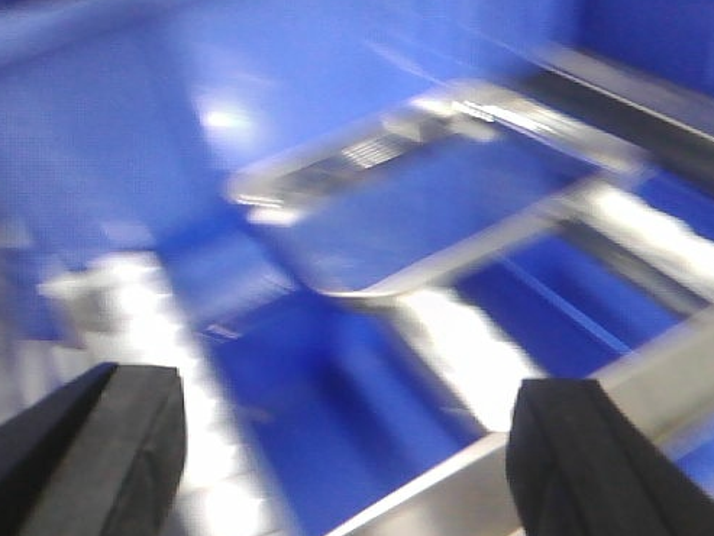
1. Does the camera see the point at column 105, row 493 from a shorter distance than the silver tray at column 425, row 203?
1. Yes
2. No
1. Yes
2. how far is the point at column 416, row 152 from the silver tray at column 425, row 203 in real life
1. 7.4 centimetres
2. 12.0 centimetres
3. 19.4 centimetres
1. 7.4 centimetres
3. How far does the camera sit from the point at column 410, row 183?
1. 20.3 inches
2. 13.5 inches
1. 20.3 inches
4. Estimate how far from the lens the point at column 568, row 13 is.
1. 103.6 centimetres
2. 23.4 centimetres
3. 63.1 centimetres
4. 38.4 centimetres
3. 63.1 centimetres
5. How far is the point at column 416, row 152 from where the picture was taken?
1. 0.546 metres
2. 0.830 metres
1. 0.546 metres
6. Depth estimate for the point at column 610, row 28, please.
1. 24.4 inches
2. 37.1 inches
1. 24.4 inches
